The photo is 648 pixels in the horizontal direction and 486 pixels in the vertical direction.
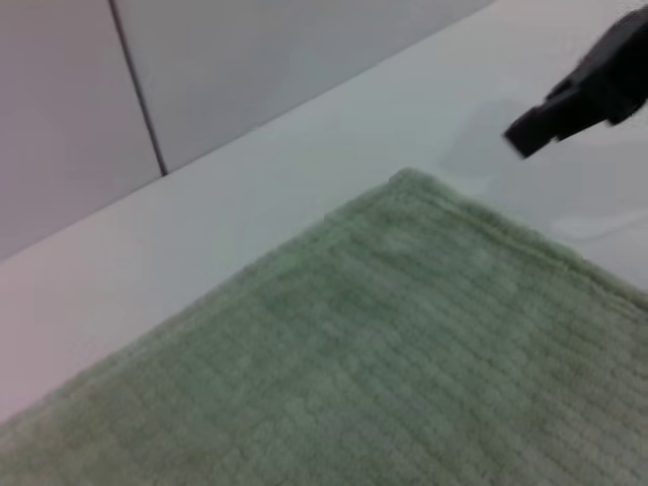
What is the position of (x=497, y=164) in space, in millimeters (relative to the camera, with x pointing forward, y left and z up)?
(427, -124, 56)

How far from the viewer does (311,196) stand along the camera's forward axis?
1.373ft

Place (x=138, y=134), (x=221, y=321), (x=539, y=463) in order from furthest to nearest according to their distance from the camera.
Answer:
(x=138, y=134) > (x=221, y=321) > (x=539, y=463)

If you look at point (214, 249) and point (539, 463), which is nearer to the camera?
point (539, 463)

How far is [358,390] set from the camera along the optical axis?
0.992ft

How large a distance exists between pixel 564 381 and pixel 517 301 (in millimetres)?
52

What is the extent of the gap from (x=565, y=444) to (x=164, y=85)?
0.32m

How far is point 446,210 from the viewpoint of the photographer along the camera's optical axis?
0.39 meters

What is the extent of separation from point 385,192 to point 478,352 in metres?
0.13

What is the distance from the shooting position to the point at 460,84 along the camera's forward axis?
0.51 metres

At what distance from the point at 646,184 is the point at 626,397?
16.8 centimetres

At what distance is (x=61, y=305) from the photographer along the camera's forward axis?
1.195 ft

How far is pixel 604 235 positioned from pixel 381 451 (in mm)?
194

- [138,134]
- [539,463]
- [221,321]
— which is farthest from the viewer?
[138,134]

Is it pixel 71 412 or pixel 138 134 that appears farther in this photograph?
pixel 138 134

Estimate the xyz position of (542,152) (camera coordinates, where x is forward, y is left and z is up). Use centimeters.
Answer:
(43.2, -15.6, 6.5)

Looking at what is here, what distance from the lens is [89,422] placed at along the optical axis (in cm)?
30.0

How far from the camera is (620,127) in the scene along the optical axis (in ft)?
1.46

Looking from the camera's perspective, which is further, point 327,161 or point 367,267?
point 327,161

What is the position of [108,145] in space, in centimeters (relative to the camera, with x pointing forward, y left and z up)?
(40.9, 13.7, 6.6)

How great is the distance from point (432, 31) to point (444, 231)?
27.5 cm

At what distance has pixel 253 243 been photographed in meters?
0.39

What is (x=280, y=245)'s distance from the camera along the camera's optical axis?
0.38m
